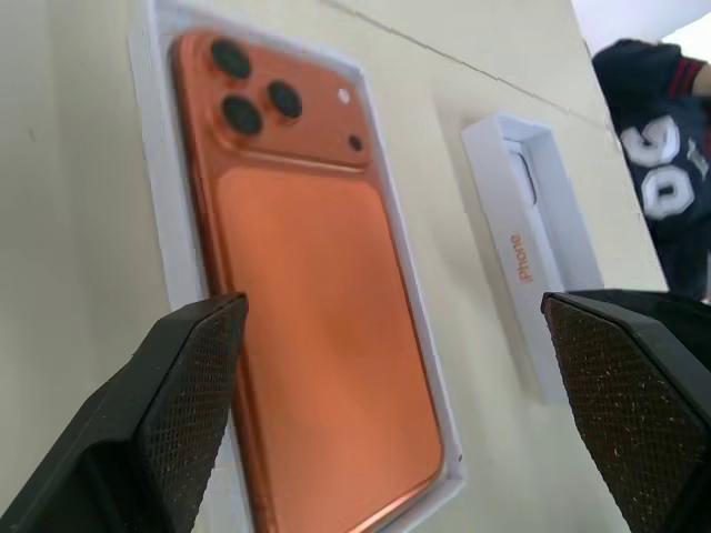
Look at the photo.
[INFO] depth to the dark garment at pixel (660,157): 0.78 m.
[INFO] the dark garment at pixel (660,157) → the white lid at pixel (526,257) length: 0.70 m.
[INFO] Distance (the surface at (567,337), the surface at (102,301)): 0.12 m.
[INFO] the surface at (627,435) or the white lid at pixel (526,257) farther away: The white lid at pixel (526,257).
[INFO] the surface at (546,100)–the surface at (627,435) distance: 0.44 m.
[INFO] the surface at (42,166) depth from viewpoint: 0.12 m.
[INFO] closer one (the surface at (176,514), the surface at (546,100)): The surface at (176,514).
